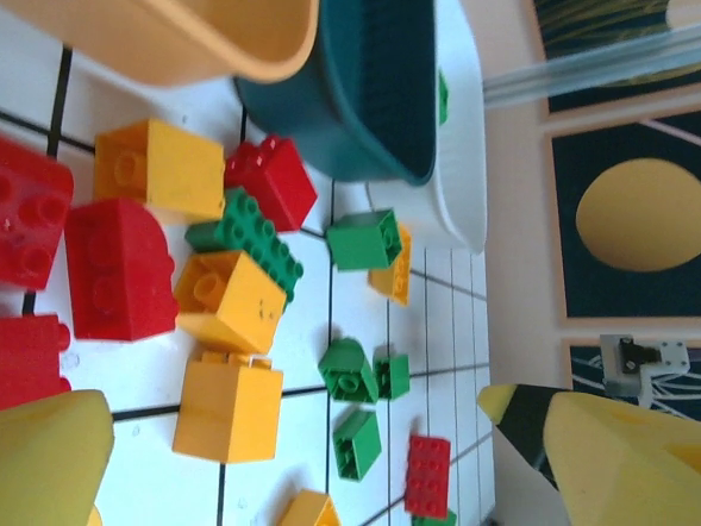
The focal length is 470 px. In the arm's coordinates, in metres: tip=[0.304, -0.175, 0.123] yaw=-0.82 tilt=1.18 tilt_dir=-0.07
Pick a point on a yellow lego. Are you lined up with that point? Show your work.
Yellow lego: pixel (155, 163)
Spot straight below the gripper: (15, 387)
Gap right in the image ≈ 0.020 m
Gap up in the image ≈ 0.077 m
Image right, in the arm's axes = (cos(yaw), sin(yaw)) = (cos(-0.82), sin(-0.82)) = (0.682, -0.731)
Image up, in the arm's axes = (-sin(yaw), cos(yaw)) = (0.731, 0.682)
Move = gap right × image right + gap up × image up = 0.020 × (0.682, -0.731) + 0.077 × (0.731, 0.682) = (0.070, 0.038) m
Goal = tip + move = (0.304, -0.175) + (0.070, 0.038) = (0.374, -0.137) m
Length of the move = √(0.070² + 0.038²) = 0.080 m
Lined up (within 0.02 m)? 0.080 ≥ 0.02, so no
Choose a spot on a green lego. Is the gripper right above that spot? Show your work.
Green lego: pixel (345, 371)
Spot straight below the gripper: (15, 387)
Gap right in the image ≈ 0.193 m
Gap up in the image ≈ -0.003 m
Image right, in the arm's axes = (cos(yaw), sin(yaw)) = (cos(-0.82), sin(-0.82)) = (0.682, -0.731)
Image up, in the arm's axes = (-sin(yaw), cos(yaw)) = (0.731, 0.682)
Move = gap right × image right + gap up × image up = 0.193 × (0.682, -0.731) + (-0.003) × (0.731, 0.682) = (0.129, -0.143) m
Goal = tip + move = (0.304, -0.175) + (0.129, -0.143) = (0.433, -0.318) m
Length of the move = √(0.129² + (-0.143)²) = 0.193 m
Lined up (within 0.02 m)? 0.193 ≥ 0.02, so no
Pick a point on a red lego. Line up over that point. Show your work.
Red lego: pixel (7, 195)
Spot straight below the gripper: (15, 387)
Gap right in the image ≈ -0.021 m
Gap up in the image ≈ 0.055 m
Image right, in the arm's axes = (cos(yaw), sin(yaw)) = (cos(-0.82), sin(-0.82)) = (0.682, -0.731)
Image up, in the arm's axes = (-sin(yaw), cos(yaw)) = (0.731, 0.682)
Move = gap right × image right + gap up × image up = -0.021 × (0.682, -0.731) + 0.055 × (0.731, 0.682) = (0.026, 0.053) m
Goal = tip + move = (0.304, -0.175) + (0.026, 0.053) = (0.330, -0.122) m
Length of the move = √(0.026² + 0.053²) = 0.059 m
Lined up before moving (within 0.02 m)? 0.059 ≥ 0.02, so no
